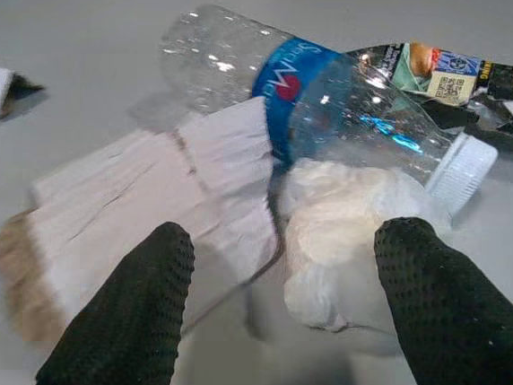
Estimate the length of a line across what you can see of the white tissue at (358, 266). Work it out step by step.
Physical span ≈ 5.4 cm
Edge pixels: (351, 325), (370, 168)
Span in pixels = √((370 - 351)² + (325 - 168)²) = 158 px
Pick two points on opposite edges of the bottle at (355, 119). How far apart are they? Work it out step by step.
Physical span ≈ 14.7 cm
Edge pixels: (161, 55), (492, 164)
Span in pixels = √((492 - 161)² + (164 - 55)²) = 348 px
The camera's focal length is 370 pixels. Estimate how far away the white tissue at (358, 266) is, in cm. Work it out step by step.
Distance from the camera = focal length × physical span / span in pixels = 370 × 5.4 / 158 = 12.6 cm
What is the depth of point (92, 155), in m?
0.160
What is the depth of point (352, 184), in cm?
12.6
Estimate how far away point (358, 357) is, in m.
0.104
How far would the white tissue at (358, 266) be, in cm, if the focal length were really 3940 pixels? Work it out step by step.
Distance from the camera = focal length × physical span / span in pixels = 3940 × 5.4 / 158 = 134.7 cm
